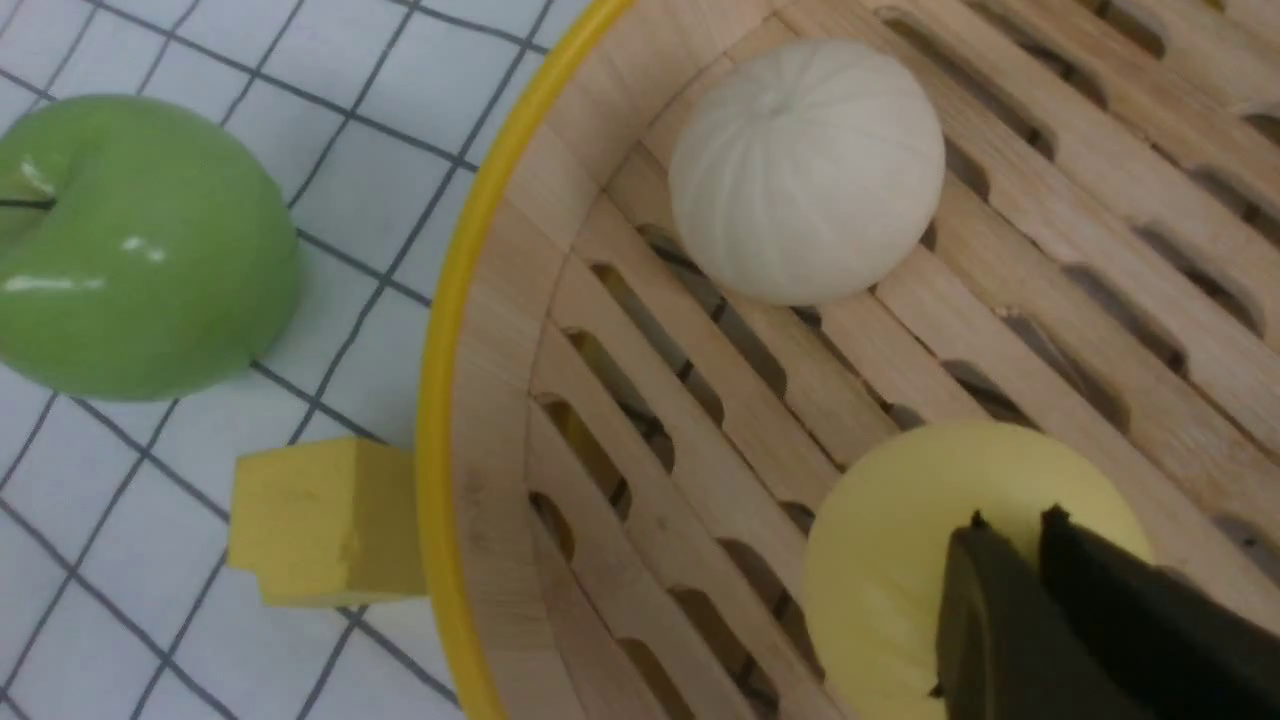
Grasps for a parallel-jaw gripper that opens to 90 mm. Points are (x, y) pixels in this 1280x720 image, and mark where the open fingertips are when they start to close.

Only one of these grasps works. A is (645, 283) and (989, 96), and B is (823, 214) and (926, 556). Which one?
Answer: A

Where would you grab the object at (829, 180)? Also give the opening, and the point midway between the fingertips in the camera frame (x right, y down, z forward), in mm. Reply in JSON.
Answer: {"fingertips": [[650, 281], [998, 123]], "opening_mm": 75, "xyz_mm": [32, -35, 185]}

